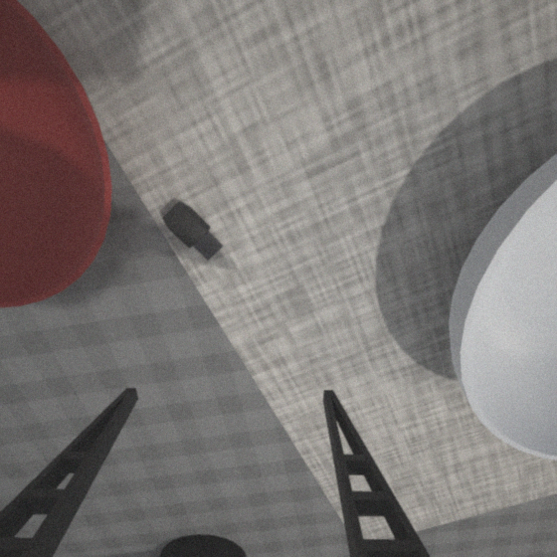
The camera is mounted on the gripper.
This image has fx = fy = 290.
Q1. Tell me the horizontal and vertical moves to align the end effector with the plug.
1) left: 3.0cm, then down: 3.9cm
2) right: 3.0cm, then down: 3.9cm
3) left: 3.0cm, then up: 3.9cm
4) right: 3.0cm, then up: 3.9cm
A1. 3) left: 3.0cm, then up: 3.9cm

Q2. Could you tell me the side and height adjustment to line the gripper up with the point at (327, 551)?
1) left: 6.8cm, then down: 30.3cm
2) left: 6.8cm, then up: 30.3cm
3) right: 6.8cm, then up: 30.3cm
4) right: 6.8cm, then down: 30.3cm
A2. 4) right: 6.8cm, then down: 30.3cm

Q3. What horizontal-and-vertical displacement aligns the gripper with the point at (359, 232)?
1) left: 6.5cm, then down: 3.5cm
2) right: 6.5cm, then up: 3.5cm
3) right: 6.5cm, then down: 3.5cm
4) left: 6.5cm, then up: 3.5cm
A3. 2) right: 6.5cm, then up: 3.5cm

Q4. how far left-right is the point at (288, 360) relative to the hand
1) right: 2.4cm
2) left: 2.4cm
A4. 1) right: 2.4cm

